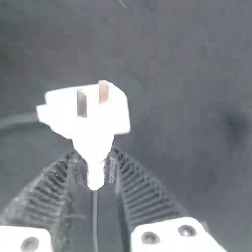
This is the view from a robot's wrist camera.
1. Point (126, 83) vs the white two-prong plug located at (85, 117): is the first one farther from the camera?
yes
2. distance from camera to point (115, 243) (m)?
Point (115, 243) sits about 0.190 m away.
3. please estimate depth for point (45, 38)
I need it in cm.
Somewhere near 17.3 cm.
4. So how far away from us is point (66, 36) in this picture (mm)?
I'd say 177 mm.
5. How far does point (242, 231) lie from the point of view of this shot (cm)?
22.1 cm.
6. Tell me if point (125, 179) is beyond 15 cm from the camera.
no
